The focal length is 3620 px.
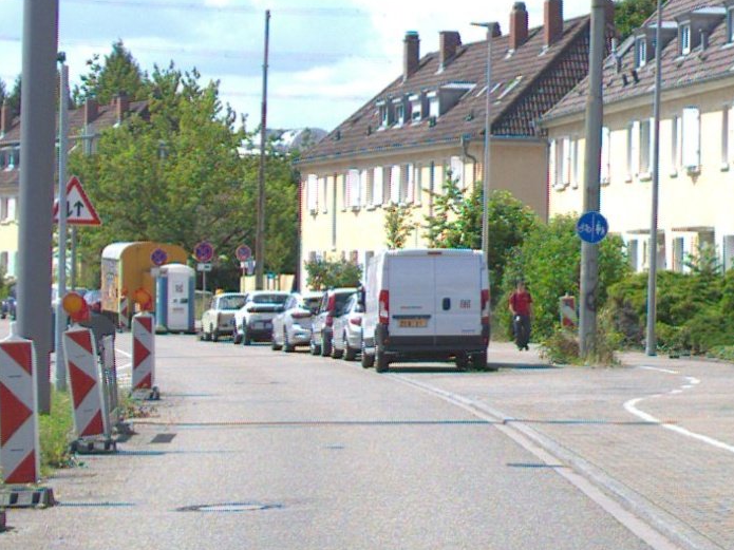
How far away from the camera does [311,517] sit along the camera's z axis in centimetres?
2298

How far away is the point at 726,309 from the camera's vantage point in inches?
2888

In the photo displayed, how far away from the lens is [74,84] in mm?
42160

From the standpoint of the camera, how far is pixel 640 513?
23.7 metres
